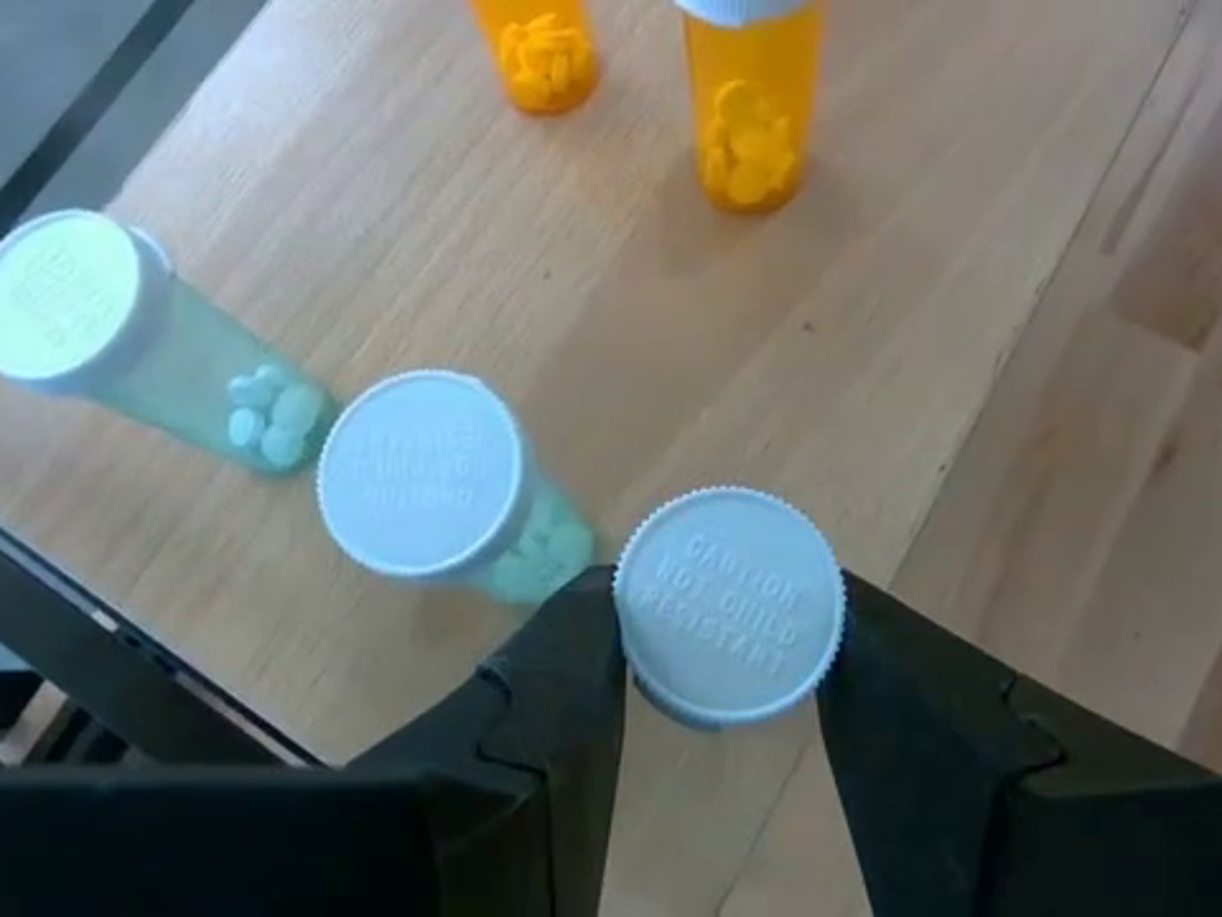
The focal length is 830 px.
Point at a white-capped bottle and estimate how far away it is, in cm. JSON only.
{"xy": [726, 604], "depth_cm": 9.3}
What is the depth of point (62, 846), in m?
0.034
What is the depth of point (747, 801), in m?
0.145
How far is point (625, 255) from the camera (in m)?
0.173
